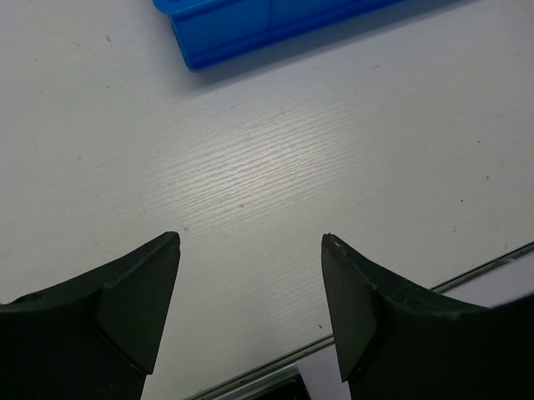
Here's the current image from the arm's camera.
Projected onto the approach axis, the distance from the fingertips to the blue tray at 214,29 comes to eight inches.
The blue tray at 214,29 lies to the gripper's left.
